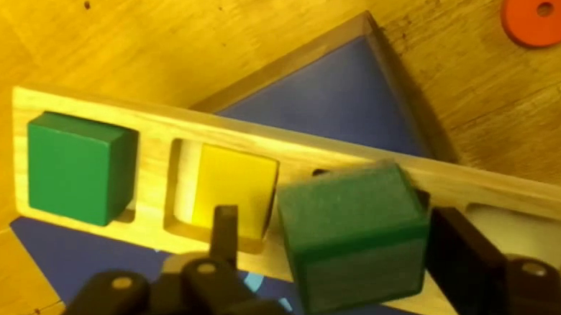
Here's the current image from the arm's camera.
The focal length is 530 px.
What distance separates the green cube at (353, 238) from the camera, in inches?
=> 5.9 inches
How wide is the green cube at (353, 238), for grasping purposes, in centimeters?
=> 4.1 centimeters
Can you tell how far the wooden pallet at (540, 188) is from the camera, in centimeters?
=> 16.9 centimeters
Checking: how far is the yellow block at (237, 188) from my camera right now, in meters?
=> 0.188 meters
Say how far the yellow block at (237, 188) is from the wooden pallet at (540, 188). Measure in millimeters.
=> 99 millimeters
